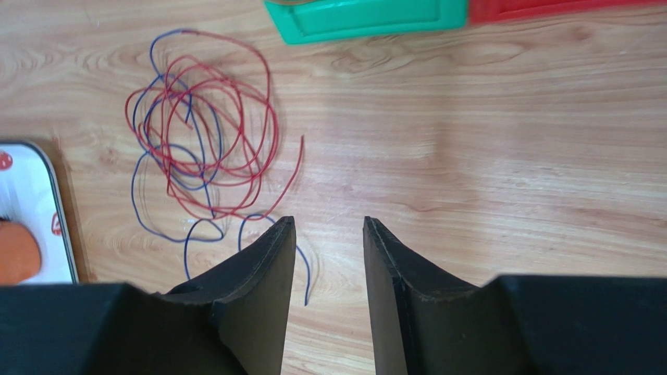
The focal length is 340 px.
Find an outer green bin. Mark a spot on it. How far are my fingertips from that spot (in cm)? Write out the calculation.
Where the fingertips would meet: at (327, 225), depth ≈ 14.9 cm
Outer green bin: at (323, 20), depth ≈ 21.3 cm
Forward = object depth - fingertip depth = 21.3 - 14.9 = 6.4 cm
Right of the fingertips ≈ -0.3 cm
Down from the fingertips ≈ -12.3 cm
Total distance = √(forward² + right² + down²) = √(6.4² + (-0.3)² + (-12.3)²) = 13.9 cm
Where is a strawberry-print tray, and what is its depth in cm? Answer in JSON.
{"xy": [31, 204], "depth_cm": 43.8}
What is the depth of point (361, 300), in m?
0.295
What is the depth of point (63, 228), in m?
0.401
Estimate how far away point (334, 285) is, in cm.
30.1
